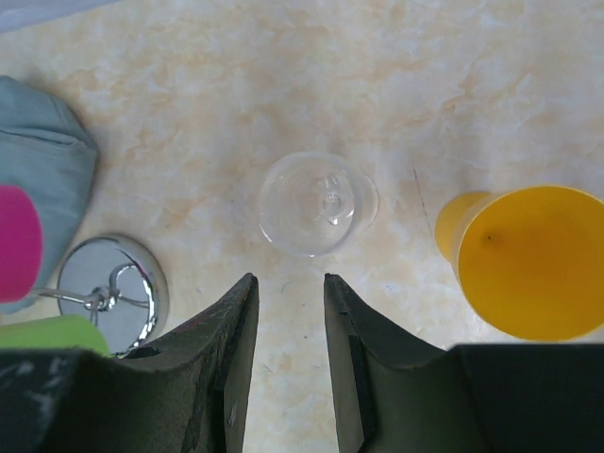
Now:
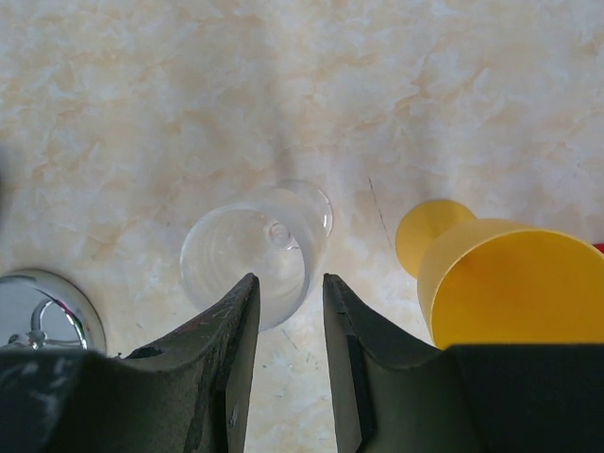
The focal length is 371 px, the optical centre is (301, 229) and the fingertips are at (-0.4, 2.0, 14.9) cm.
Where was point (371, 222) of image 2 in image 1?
[413, 209]
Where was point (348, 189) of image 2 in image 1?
[394, 178]
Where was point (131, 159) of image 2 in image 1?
[208, 144]
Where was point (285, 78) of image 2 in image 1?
[345, 79]
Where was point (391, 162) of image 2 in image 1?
[435, 155]
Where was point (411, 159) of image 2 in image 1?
[454, 153]
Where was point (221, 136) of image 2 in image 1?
[285, 127]
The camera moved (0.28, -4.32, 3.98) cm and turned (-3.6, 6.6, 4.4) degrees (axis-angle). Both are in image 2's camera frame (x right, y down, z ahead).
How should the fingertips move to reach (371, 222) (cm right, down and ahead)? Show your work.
In image 1: (413, 209)
Lens distortion: small
With the camera's turn undone = (413, 209) rotated by (3.6, -6.6, -4.4) degrees = (366, 180)
Shift in y = 180 - 222 = -42 px
Pixels from centre = 180 - 229 = -49 px
Depth = (focal length * move down - pixels from centre * move ahead) / shift = (371 * (-4.32) - (-49) * 3.98) / (-42) = (-1602.72 - (-195.02)) / (-42) = -1407.7 / (-42) = 33.5 cm
Right of the camera = (x - centre x) * depth / focal length = (371 - 301) * 33.5 / 371 = 6.3 cm
Down from the camera = (y - centre y) * depth / focal length = (222 - 229) * 33.5 / 371 = -0.6 cm
Offset = (right, down, depth) - fingertips = (6.3, -0.6, 33.5) - (-0.4, 2.0, 14.9) = (6.7, -2.6, 18.6) cm
Is that point where the fingertips would close? no
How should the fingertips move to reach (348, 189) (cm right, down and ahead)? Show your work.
In image 1: (394, 178)
Lens distortion: small
With the camera's turn undone = (394, 178) rotated by (3.6, -6.6, -4.4) degrees = (345, 150)
Shift in y = 150 - 189 = -39 px
Pixels from centre = 150 - 229 = -79 px
Depth = (focal length * move down - pixels from centre * move ahead) / shift = (371 * (-4.32) - (-79) * 3.98) / (-39) = (-1602.72 - (-314.42)) / (-39) = -1288.3 / (-39) = 33.0 cm
Right of the camera = (x - centre x) * depth / focal length = (348 - 301) * 33.0 / 371 = 4.2 cm
Down from the camera = (y - centre y) * depth / focal length = (189 - 229) * 33.0 / 371 = -3.6 cm
Offset = (right, down, depth) - fingertips = (4.2, -3.6, 33.0) - (-0.4, 2.0, 14.9) = (4.6, -5.6, 18.1) cm
Is that point where the fingertips would close? no
